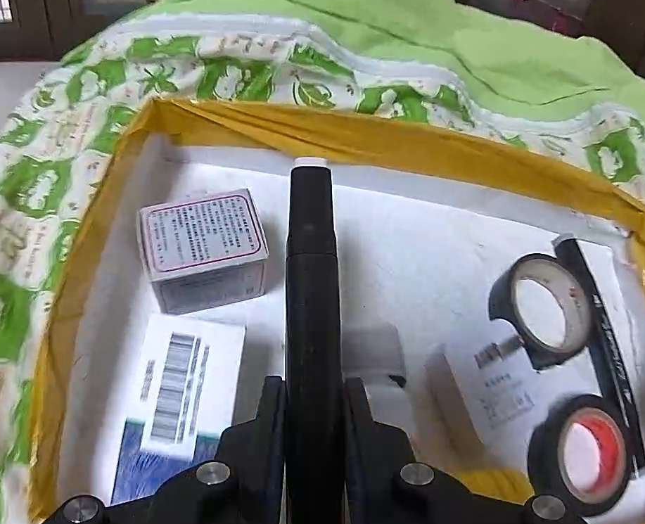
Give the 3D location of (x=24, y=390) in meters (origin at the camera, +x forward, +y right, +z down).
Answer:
(0.141, -0.122, 0.052)

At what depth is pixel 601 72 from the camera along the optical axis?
13.21 inches

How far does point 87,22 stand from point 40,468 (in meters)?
1.268

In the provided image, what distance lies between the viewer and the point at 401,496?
70 millimetres

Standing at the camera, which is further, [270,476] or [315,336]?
[315,336]

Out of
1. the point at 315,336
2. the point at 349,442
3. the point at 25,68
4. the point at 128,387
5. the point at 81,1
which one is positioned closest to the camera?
the point at 349,442

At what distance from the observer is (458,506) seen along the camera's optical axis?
2.57 inches

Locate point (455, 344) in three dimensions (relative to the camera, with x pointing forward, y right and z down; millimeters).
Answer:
(167, 54, 33)

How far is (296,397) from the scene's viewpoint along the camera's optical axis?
0.349 feet

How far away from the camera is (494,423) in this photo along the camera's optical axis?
0.501 feet

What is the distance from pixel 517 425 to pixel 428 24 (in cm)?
28.8

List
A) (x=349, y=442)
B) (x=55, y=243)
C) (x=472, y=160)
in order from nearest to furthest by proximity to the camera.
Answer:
(x=349, y=442) < (x=55, y=243) < (x=472, y=160)

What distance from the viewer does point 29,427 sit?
0.363 feet

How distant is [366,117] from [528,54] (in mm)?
235

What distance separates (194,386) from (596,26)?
1.149m

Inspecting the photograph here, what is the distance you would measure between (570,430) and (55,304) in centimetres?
22.9

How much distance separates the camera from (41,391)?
11.5 cm

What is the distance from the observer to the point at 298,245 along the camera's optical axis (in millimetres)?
126

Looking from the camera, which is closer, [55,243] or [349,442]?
[349,442]

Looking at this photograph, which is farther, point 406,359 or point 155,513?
point 406,359

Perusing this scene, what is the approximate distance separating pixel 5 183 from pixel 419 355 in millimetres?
226

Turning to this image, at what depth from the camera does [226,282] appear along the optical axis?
0.166 m

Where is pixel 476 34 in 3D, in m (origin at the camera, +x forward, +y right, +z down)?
(0.345, 0.145, -0.212)
